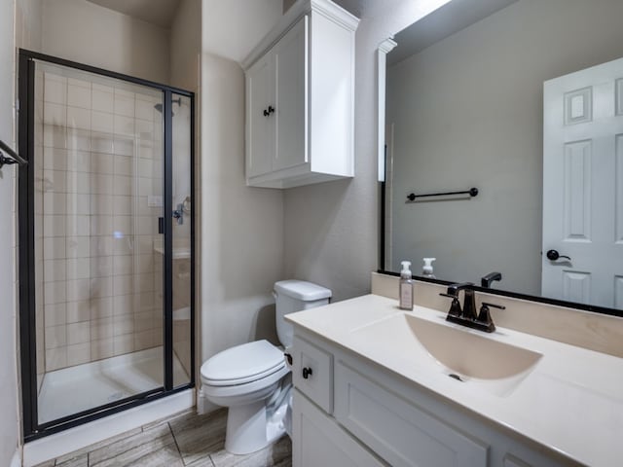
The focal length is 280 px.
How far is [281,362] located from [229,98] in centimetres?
159

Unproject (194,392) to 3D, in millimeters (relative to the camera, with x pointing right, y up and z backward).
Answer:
(-740, -1004, -1760)

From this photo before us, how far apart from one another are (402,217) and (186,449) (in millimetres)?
1575

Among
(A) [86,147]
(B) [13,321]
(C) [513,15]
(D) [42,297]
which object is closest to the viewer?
(C) [513,15]

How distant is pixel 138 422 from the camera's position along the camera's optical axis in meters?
1.59

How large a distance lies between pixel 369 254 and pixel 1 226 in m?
1.56

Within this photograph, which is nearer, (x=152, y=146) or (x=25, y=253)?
(x=25, y=253)

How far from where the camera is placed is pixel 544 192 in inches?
34.0

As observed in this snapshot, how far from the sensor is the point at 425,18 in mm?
1142

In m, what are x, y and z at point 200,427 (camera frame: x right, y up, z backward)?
(-0.63, -1.09, -1.57)

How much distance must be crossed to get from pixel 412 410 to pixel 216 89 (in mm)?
1871

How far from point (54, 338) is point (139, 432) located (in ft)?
3.23

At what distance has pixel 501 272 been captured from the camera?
960 mm

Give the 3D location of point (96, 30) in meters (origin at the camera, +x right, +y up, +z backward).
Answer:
(-1.63, 1.54, -2.12)

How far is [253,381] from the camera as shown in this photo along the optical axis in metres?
1.30

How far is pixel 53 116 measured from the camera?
183 cm

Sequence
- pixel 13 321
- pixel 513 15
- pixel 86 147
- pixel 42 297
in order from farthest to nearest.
pixel 86 147 > pixel 42 297 > pixel 13 321 > pixel 513 15

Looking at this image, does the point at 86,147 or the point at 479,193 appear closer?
the point at 479,193

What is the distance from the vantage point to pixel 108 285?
215 centimetres

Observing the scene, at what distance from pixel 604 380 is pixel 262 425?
137cm

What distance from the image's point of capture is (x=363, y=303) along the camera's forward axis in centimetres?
120

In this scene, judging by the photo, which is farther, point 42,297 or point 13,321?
point 42,297

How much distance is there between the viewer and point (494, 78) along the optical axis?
100 cm
